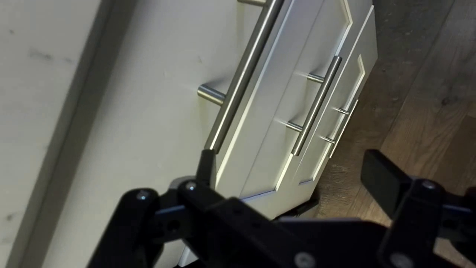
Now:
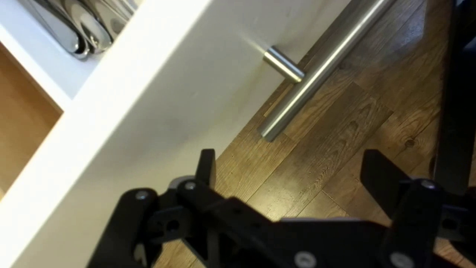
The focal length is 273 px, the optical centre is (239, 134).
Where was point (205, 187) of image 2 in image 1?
on the gripper
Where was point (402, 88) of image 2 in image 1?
out of view
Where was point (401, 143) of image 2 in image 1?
out of view
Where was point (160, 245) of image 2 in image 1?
on the gripper
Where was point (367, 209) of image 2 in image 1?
out of view
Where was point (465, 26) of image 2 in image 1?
out of view
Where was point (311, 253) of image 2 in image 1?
on the gripper
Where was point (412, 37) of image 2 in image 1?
out of view
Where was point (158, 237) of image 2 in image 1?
on the gripper
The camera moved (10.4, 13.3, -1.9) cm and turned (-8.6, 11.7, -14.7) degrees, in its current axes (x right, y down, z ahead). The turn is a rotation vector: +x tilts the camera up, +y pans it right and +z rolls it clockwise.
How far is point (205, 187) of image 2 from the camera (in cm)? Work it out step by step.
Same point in image 1: it moves with the camera, so can't triangulate
Depth by eye ≈ 11.4 cm
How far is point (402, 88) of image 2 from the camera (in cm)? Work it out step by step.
Same point in image 1: out of view, so can't triangulate
Depth by eye ≈ 82.8 cm
